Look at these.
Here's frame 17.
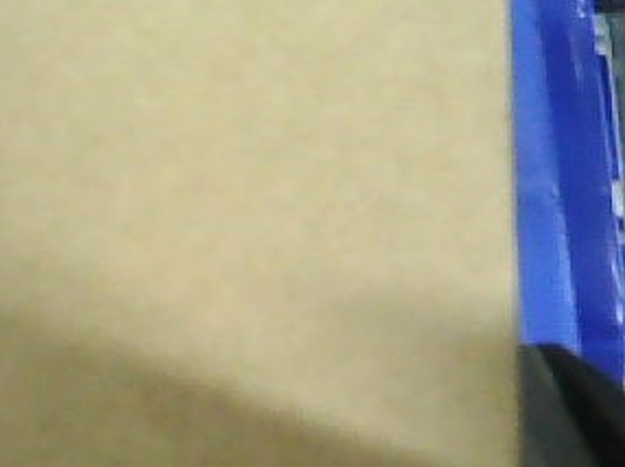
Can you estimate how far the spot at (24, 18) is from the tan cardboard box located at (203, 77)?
1.6 cm.
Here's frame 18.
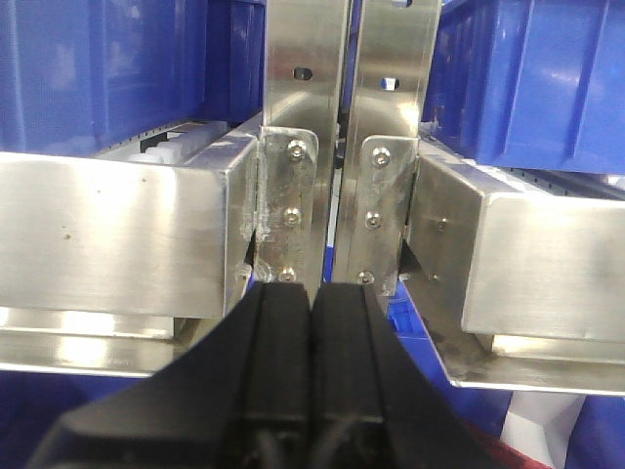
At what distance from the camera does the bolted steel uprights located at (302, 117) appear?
32.0 cm.
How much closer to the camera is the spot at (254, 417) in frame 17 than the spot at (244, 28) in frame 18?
55.3 cm.
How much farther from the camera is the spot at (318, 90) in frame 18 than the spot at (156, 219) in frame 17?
22.2 cm.
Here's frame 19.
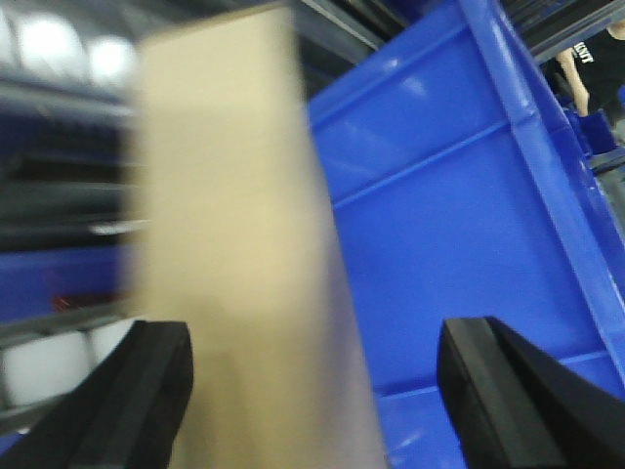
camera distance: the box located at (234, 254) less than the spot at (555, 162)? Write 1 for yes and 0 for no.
1
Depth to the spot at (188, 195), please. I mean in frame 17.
9.1 cm.
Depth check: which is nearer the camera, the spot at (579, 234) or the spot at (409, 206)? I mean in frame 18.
The spot at (579, 234).
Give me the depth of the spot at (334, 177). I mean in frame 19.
33.6 cm.
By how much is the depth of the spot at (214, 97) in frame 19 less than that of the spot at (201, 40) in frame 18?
40.2 cm.
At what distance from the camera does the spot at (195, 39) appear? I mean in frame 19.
21.7 cm.
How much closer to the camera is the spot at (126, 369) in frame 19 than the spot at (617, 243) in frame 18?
11.9 cm.
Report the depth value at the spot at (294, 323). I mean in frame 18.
9.9 cm.
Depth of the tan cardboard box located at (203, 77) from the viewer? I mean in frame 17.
9.1 cm.
